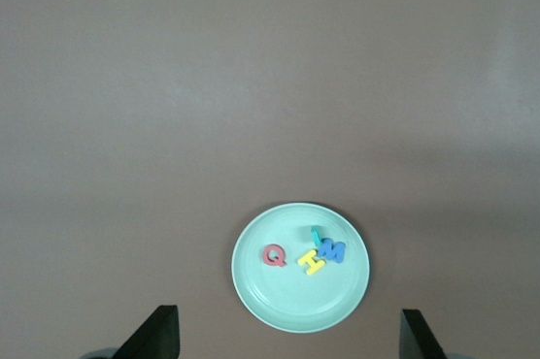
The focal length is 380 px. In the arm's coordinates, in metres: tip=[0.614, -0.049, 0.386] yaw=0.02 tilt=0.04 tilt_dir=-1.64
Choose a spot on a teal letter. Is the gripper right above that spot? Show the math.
Teal letter: at (316, 236)
Spot straight below the gripper: (308, 193)
Error right in the picture ≈ 0.010 m
Error up in the picture ≈ -0.056 m
Picture right, in the arm's axes = (cos(yaw), sin(yaw)) = (cos(0.02), sin(0.02)) = (1.000, 0.020)
Picture up, in the arm's axes = (-sin(yaw), cos(yaw)) = (-0.020, 1.000)
Move = error right × picture right + error up × picture up = 0.010 × (1.000, 0.020) + (-0.056) × (-0.020, 1.000) = (0.011, -0.056) m
Target = tip + move = (0.614, -0.049) + (0.011, -0.056) = (0.625, -0.105) m
Length of the move = √(0.011² + (-0.056)²) = 0.057 m
Lined up (within 0.02 m)? 0.057 ≥ 0.02, so no
